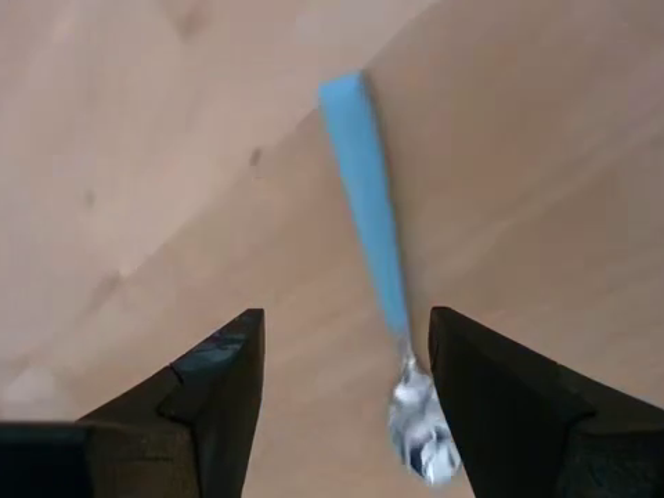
**Question:** wrist camera: gripper needs up or down to point at the light-blue handle at <346, 105>? Use a full sentence.
**Answer:** To face the light-blue handle at <346, 105> head-on, the arm should shift in its camera frame up.

**Question:** Measured only along the gripper's pointing direction, how far away from the fingertips is the light-blue handle at <346, 105>? Use a full sentence.
**Answer:** Along where the gripper points, the separation between its tips and the light-blue handle at <346, 105> is 53 millimeters.

**Question:** Could you tell me how far to the left or right the light-blue handle at <346, 105> is from the fingers? Use a full sentence.
**Answer:** Measured sideways from the fingers, the position of the light-blue handle at <346, 105> is 5 millimeters to the right.

